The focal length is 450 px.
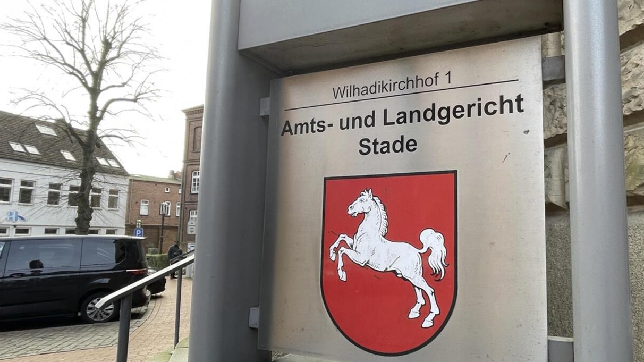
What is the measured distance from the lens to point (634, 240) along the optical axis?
5.11 ft

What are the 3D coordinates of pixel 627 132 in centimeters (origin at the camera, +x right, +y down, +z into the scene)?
(125, -20, 166)

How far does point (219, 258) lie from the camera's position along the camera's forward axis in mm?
1583

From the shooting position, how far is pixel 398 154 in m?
1.45

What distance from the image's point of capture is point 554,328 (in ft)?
6.21

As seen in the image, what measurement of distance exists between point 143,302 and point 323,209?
1163 cm

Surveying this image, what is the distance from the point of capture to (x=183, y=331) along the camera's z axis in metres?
9.00

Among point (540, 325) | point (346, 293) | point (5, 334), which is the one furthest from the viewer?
point (5, 334)

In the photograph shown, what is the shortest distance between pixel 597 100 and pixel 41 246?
36.5ft

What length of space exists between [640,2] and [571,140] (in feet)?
3.65

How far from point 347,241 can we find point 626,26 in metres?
1.45

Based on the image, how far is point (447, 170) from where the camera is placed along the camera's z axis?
1.33 m

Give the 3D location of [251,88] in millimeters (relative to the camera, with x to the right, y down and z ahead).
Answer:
(-241, -334, 1713)

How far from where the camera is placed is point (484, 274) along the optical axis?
123cm

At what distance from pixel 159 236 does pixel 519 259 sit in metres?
47.7

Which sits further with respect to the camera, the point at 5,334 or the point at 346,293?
the point at 5,334

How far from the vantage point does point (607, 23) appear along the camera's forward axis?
3.32ft

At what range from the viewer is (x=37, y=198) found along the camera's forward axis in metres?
33.6

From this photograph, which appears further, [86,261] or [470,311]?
[86,261]

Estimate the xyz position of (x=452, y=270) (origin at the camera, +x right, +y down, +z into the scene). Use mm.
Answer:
(394, 269, 1291)

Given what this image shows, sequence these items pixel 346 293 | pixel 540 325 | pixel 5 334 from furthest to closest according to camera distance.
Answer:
pixel 5 334 → pixel 346 293 → pixel 540 325

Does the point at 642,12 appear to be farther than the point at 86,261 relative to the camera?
No

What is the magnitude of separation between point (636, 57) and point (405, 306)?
4.54ft
